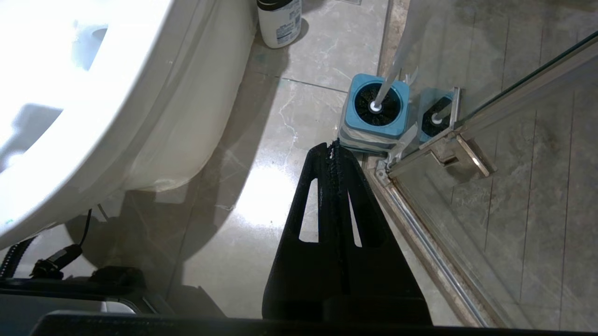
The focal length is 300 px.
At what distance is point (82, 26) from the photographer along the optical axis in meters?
0.457

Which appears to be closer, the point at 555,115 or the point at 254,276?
the point at 555,115

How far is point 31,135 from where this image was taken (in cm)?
39.2

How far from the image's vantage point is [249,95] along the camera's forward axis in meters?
0.667

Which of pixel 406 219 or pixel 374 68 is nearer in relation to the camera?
pixel 406 219

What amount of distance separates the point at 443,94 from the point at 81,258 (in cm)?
71.8

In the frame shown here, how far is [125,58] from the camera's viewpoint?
0.867 feet

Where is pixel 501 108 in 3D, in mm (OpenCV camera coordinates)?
(182, -53, 267)

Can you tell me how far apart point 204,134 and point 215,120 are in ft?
0.135

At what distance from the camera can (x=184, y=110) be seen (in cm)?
47.1

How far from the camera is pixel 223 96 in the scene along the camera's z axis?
2.002ft

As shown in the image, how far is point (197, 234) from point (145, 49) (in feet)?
1.425

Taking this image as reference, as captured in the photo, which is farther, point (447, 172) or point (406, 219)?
point (406, 219)

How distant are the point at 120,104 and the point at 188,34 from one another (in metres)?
0.105

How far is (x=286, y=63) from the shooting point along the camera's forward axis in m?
0.681

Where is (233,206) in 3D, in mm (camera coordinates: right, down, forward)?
(-134, 81, 629)

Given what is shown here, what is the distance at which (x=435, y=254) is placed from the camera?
58.5 centimetres
